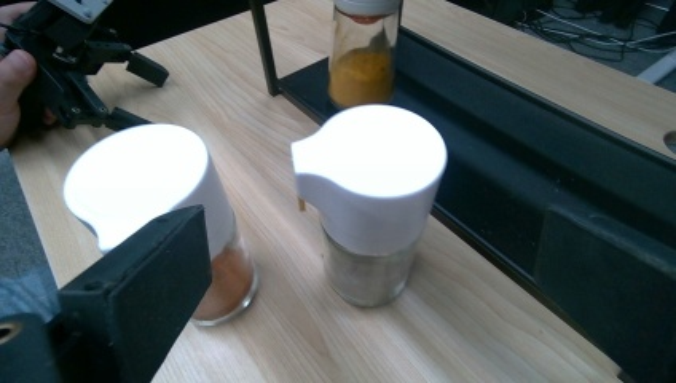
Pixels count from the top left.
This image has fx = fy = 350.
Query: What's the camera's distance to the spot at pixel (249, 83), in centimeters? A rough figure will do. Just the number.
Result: 41
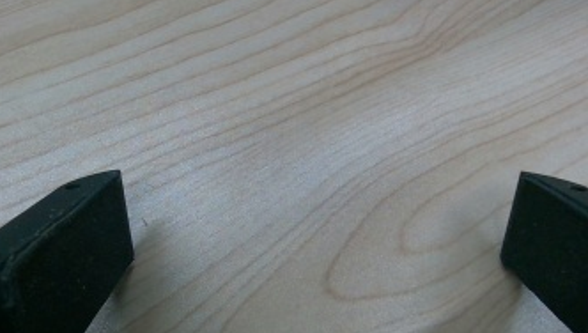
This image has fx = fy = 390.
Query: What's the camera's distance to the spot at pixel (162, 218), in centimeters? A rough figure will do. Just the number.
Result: 10
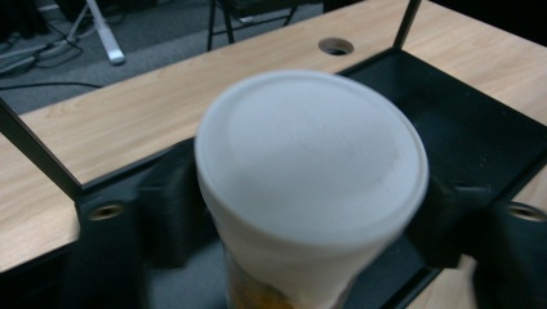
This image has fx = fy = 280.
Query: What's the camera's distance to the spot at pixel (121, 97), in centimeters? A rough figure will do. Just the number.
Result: 31
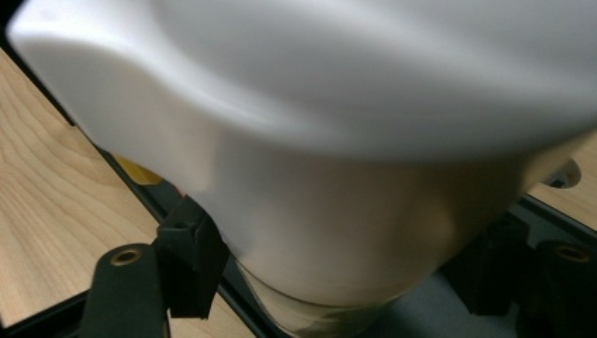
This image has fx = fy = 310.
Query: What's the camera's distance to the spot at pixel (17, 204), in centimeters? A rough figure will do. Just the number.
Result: 24
